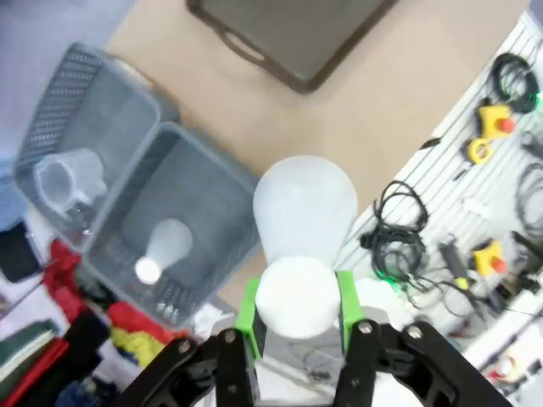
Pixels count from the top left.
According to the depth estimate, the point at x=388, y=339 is 9.9 cm from the camera.
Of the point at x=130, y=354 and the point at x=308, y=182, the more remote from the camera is the point at x=130, y=354.
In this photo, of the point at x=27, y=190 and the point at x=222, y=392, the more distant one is the point at x=27, y=190.
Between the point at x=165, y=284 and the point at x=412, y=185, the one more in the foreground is the point at x=165, y=284.
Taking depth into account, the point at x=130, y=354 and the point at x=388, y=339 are 190.4 cm apart.
